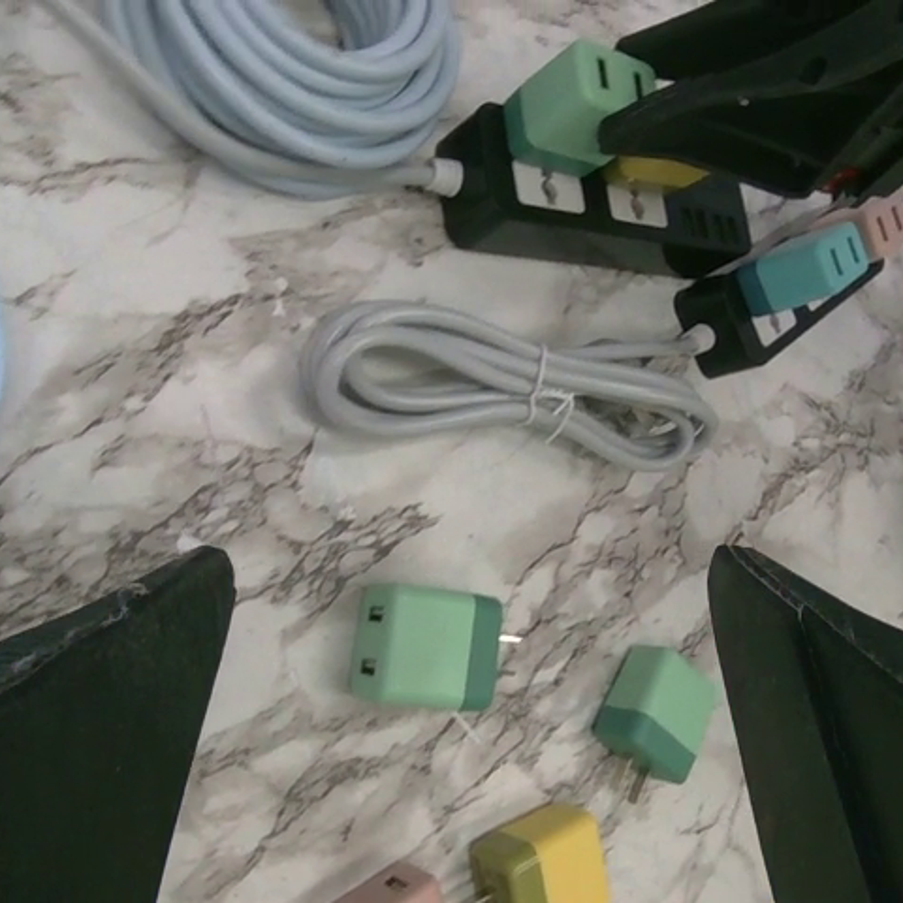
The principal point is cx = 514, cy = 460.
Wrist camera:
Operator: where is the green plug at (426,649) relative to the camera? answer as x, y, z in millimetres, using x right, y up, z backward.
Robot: (-30, -64, -277)
